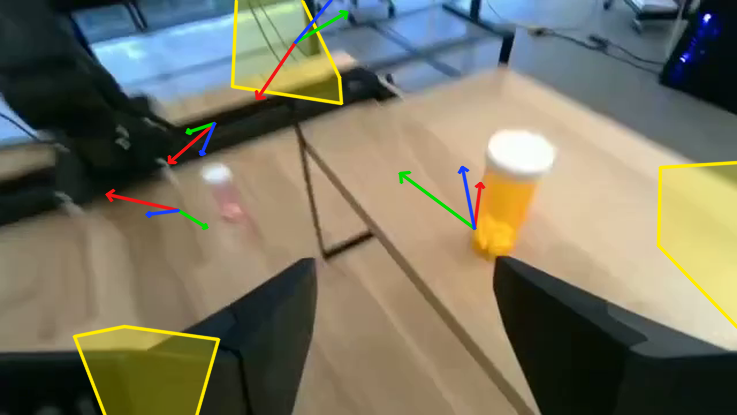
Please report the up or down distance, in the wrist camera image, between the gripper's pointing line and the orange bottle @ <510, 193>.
Target offset 0.6 centimeters up.

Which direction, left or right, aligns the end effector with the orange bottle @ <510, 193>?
Confirmed: right.

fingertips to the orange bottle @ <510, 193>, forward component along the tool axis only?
The orange bottle @ <510, 193> is 5.6 centimeters ahead.

